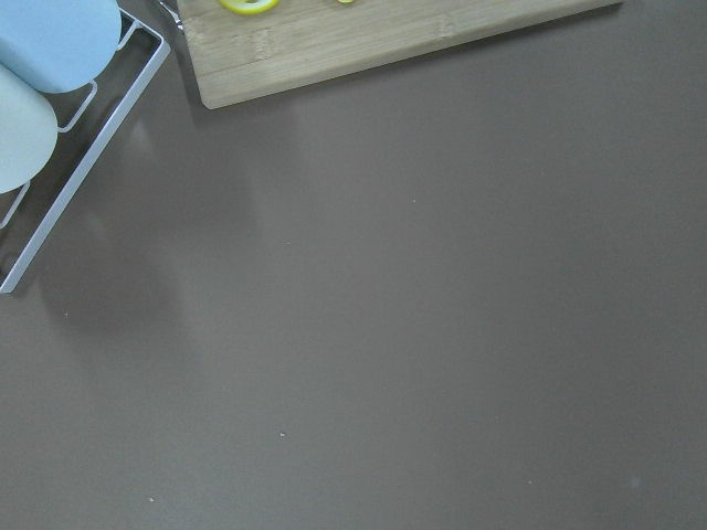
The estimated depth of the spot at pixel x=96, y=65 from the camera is 299 millimetres.
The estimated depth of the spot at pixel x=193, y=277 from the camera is 388 millimetres.
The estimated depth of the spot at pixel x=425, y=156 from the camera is 387 millimetres.
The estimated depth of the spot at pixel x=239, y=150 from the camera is 389 millimetres.
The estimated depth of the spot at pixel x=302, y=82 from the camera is 378 millimetres.
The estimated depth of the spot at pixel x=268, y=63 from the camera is 374 millimetres.
